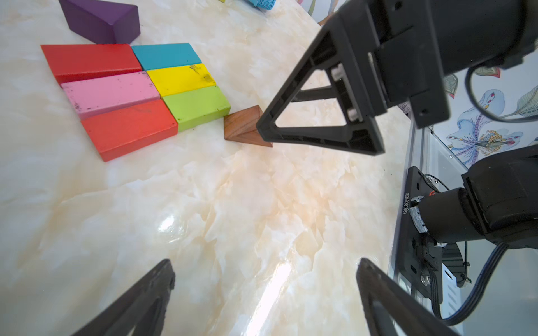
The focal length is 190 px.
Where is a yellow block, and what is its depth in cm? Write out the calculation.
Position in the image: (176, 79)
Edges: (153, 84), (208, 72)
Apparent size = sqrt((208 - 153)^2 + (84 - 72)^2) = 56 px
Actual size: about 5.8 cm
Depth = focal length * actual size / apparent size = 190 * 5.8 / 56 = 19.7 cm
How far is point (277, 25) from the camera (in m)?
0.353
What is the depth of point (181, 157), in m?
0.173
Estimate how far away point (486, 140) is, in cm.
44.1
